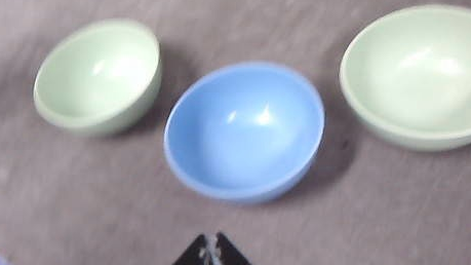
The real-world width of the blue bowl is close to 13.5 centimeters.
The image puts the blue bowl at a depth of 44.2 centimeters.
